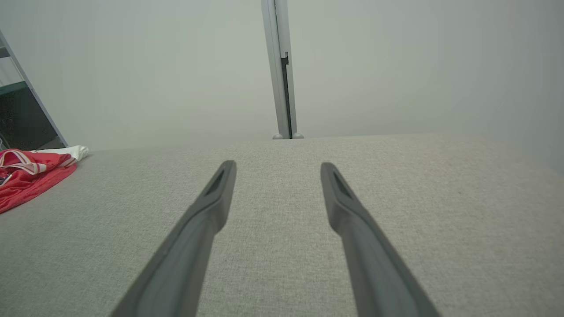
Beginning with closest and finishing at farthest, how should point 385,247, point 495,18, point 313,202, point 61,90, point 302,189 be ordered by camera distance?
1. point 385,247
2. point 313,202
3. point 302,189
4. point 495,18
5. point 61,90

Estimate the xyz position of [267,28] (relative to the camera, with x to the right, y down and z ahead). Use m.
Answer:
(-0.039, -0.355, 0.594)

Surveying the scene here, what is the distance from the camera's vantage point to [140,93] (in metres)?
0.750

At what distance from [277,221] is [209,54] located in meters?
0.602

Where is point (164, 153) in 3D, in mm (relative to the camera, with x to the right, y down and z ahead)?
(-247, -4, 451)

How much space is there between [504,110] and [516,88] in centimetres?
6.4

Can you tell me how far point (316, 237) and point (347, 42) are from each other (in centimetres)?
55.2

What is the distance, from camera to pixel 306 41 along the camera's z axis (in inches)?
23.41

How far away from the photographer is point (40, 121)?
161.8 centimetres

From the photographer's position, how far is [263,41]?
613mm

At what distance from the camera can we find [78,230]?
0.868ft

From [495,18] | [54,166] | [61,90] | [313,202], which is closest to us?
[313,202]

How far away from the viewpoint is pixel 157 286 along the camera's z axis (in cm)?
5.3

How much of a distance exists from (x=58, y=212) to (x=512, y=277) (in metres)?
0.540

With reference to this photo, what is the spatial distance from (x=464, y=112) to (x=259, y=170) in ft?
2.151

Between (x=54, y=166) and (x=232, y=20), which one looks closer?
(x=54, y=166)

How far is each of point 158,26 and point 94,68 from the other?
315mm

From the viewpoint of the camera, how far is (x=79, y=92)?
0.784m

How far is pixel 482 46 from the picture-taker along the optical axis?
1.741 ft

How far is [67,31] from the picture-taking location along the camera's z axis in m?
0.675

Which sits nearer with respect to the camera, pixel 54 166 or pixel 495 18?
pixel 54 166

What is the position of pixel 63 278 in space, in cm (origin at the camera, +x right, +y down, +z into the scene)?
(-22.5, 12.8, 20.8)

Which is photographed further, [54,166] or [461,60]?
[461,60]
